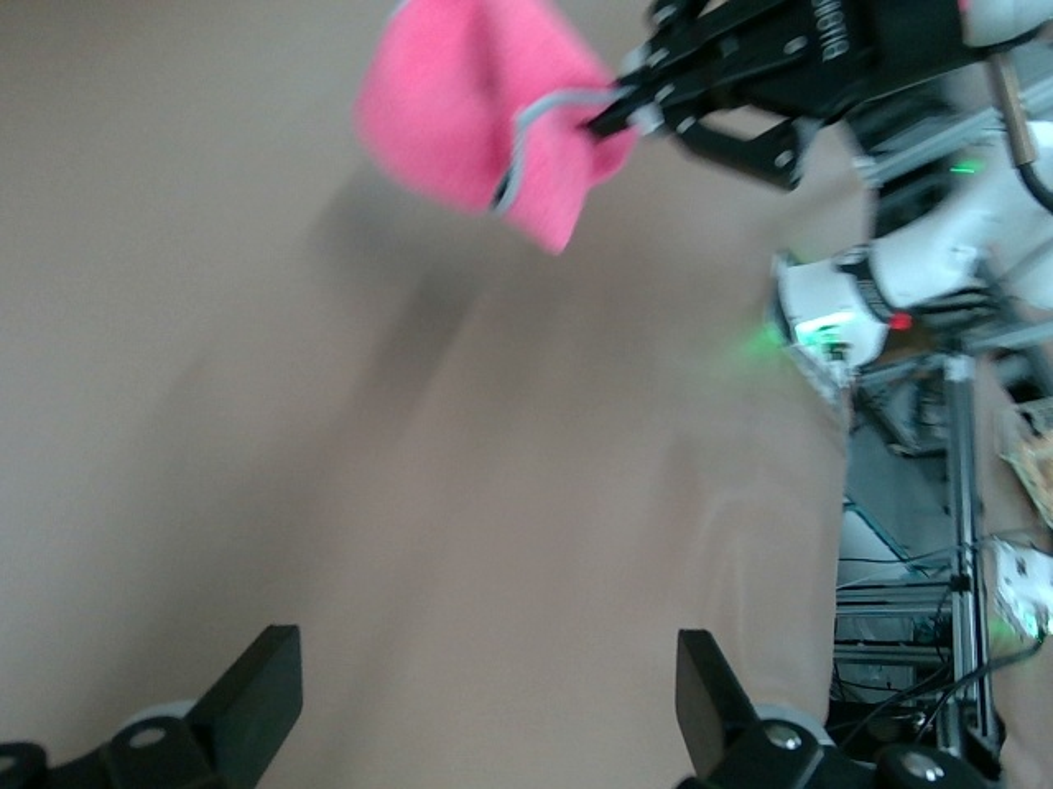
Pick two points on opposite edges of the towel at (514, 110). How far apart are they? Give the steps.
Real size ≈ 16.2 cm
Opposite edges: (379, 49), (625, 161)
Size in pixels = sqrt((625 - 379)^2 + (161 - 49)^2) = 270 px
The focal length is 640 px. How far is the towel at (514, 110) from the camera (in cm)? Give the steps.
Depth = focal length * real size / size in pixels = 640 * 16.2 / 270 = 38.4 cm
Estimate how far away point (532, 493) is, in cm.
60.4
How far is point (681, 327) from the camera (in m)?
0.84
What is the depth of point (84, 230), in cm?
41.8
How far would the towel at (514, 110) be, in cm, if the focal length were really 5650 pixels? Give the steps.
Depth = focal length * real size / size in pixels = 5650 * 16.2 / 270 = 339.0 cm
